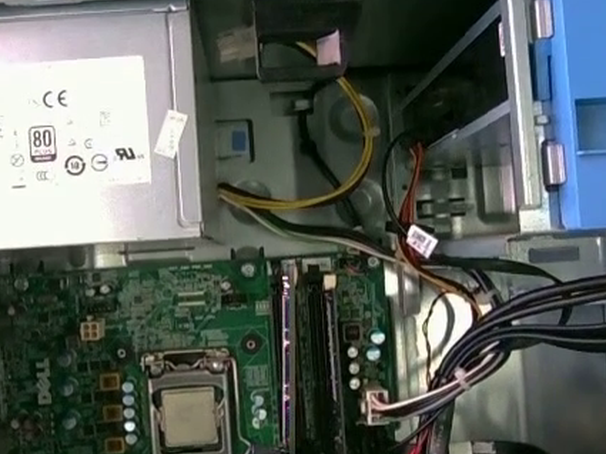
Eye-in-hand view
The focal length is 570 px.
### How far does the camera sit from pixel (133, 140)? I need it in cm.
18.5 cm

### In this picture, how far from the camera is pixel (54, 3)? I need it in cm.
18.1 cm

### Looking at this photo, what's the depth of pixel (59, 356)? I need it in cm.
30.6 cm

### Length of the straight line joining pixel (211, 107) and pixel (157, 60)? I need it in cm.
10.2 cm

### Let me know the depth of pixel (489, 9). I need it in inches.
8.6 in

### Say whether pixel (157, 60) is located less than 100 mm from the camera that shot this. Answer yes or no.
No

